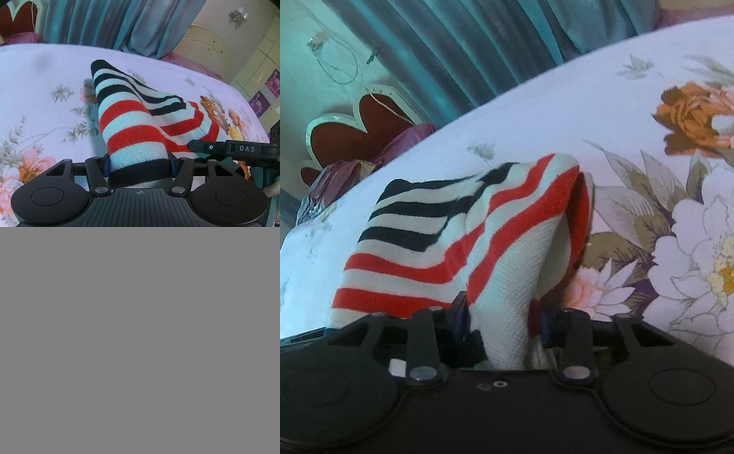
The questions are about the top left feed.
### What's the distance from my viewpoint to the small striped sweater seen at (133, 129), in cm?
It's about 12.6 cm away.

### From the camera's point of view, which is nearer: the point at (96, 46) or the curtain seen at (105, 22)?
The curtain seen at (105, 22) is nearer.

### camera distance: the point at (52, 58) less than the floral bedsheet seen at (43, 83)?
No.

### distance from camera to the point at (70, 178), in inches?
It's about 2.7 in away.

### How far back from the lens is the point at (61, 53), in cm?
27.0 cm, roughly.

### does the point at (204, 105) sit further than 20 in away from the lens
No.

